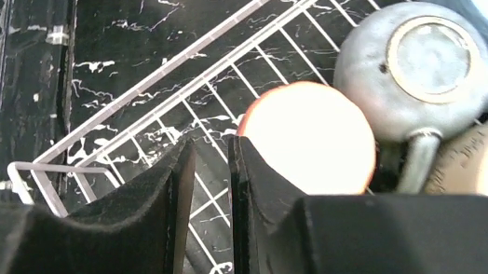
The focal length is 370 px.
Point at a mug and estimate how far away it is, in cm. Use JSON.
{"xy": [413, 66], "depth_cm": 21.7}
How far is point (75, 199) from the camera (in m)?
0.348
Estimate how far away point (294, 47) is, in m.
0.356
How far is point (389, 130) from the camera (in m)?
0.227
